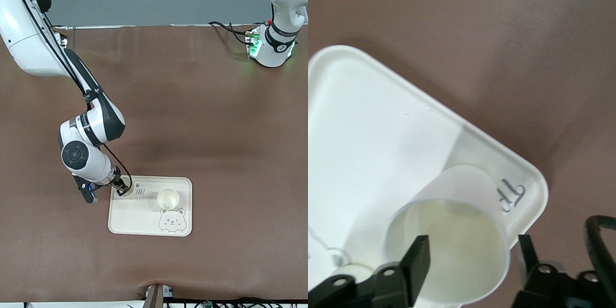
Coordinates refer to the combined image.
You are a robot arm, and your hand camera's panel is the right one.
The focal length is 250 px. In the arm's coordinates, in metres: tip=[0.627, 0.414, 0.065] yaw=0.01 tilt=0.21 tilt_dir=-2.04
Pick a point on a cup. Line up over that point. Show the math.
Cup: at (468, 192)
Spot straight below the gripper: (483, 199)
Offset right in the picture ≈ -0.002 m
Offset up in the picture ≈ 0.040 m
Picture right, in the arm's axes = (cos(yaw), sin(yaw)) = (cos(0.01), sin(0.01)) = (1.000, 0.010)
Picture up, in the arm's axes = (-sin(yaw), cos(yaw)) = (-0.010, 1.000)
Move = offset right * picture right + offset up * picture up = -0.002 * (1.000, 0.010) + 0.040 * (-0.010, 1.000) = (-0.002, 0.040) m
New position = tip + move = (0.627, 0.414) + (-0.002, 0.040) = (0.625, 0.454) m
Distance to move = sqrt((-0.002)^2 + 0.040^2) = 0.040 m
Lined up before the move (within 0.02 m)? 0.040 >= 0.02, so no
